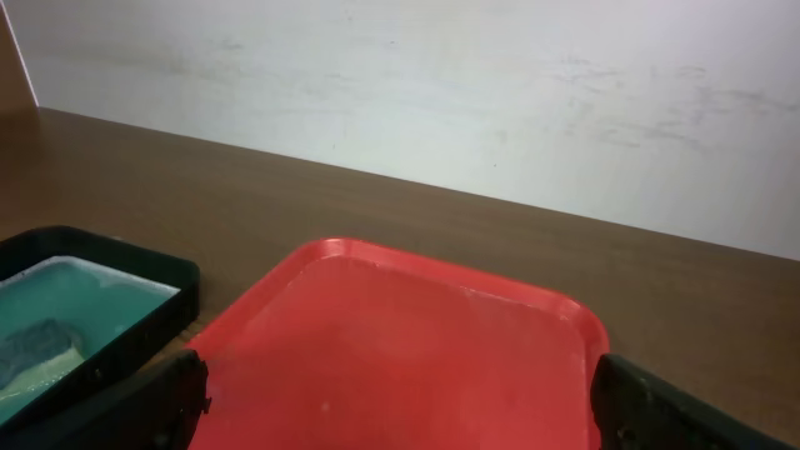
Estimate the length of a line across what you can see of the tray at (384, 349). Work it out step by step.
Physical size: about 33.3 cm
Edge pixels: (189, 344), (608, 344)
Size in the image = 608 - 189 = 419 px
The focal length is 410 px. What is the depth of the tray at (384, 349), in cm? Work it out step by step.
Depth = focal length * physical size / size in the image = 410 * 33.3 / 419 = 32.6 cm
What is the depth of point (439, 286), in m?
0.413
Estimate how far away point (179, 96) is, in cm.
74.4
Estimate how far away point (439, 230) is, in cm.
52.6
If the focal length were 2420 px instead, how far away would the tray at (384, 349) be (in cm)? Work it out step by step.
Depth = focal length * physical size / size in the image = 2420 * 33.3 / 419 = 192.3 cm
